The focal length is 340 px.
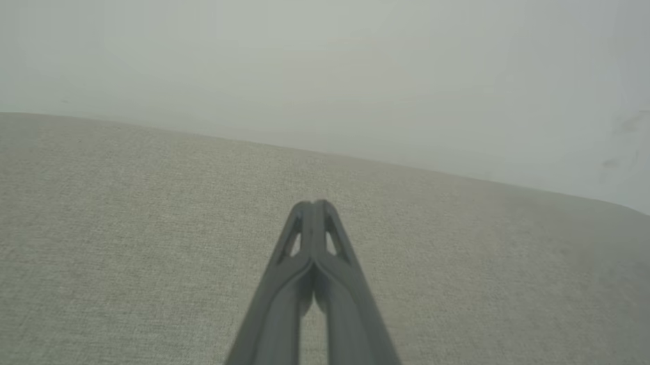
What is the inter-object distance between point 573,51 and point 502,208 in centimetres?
41.2

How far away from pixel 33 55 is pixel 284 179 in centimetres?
53.5

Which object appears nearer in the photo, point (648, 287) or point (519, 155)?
point (648, 287)

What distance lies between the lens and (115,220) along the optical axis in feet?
0.88

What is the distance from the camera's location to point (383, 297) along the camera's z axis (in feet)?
0.85

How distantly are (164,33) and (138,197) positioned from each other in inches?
14.96

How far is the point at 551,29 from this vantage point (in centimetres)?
59.7

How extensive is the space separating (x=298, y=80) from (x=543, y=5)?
1.449 ft

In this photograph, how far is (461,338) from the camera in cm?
24.3

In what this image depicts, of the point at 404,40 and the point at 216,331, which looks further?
the point at 404,40

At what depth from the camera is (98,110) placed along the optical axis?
0.62 metres

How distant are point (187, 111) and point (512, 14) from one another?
599mm

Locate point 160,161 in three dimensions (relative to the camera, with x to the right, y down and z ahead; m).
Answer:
(-0.174, -0.023, 0.361)

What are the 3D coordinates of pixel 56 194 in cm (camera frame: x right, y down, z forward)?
(-22.5, 1.0, 28.1)

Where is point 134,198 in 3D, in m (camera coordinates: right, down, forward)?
(-0.165, 0.013, 0.296)

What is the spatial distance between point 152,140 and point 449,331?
0.37 meters

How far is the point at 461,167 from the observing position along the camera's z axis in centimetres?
72.5

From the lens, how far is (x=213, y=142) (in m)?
0.44

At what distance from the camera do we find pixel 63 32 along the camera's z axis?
0.55 meters

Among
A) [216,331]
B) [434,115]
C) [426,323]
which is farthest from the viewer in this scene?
[434,115]

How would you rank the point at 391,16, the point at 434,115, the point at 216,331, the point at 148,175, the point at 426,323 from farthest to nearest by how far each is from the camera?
1. the point at 434,115
2. the point at 391,16
3. the point at 148,175
4. the point at 426,323
5. the point at 216,331

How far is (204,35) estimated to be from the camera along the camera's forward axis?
56.2 centimetres

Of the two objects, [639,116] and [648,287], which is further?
[639,116]
